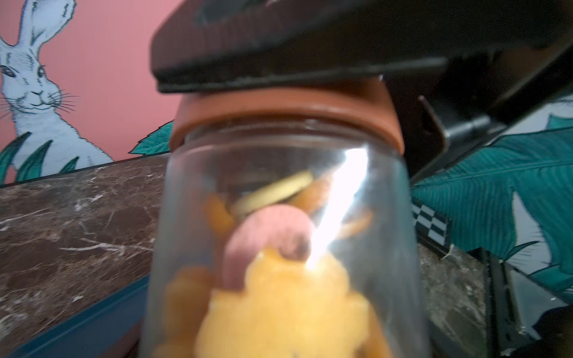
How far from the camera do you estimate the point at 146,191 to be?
0.407m

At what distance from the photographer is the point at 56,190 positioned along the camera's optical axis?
14.06 inches

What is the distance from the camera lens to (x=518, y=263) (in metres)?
0.500

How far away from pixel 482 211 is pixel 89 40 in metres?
0.932

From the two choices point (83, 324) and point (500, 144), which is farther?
point (500, 144)

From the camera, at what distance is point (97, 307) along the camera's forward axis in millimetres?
241

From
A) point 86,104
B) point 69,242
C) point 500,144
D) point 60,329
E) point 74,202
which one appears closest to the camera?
point 60,329

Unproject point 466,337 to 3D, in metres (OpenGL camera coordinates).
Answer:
(0.311, -0.259, -0.338)

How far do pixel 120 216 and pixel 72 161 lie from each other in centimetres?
19.7

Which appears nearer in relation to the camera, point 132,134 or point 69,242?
point 69,242

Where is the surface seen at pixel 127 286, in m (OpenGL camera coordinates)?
(-0.200, -0.139, -0.262)

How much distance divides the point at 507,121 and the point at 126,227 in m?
0.441

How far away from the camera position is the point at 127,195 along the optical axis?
1.275 feet

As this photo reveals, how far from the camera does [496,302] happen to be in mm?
402

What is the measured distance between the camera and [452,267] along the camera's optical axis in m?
0.455

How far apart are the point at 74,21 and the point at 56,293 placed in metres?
0.398

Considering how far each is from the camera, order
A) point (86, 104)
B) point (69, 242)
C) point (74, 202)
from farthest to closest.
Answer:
point (86, 104) > point (74, 202) > point (69, 242)

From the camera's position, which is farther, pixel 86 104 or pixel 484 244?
pixel 484 244

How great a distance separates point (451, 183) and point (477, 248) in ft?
0.580

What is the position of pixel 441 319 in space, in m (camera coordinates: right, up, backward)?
(0.282, -0.240, -0.353)

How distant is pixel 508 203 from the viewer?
481 mm

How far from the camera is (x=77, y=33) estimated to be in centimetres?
34.7

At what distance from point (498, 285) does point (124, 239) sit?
0.755 m
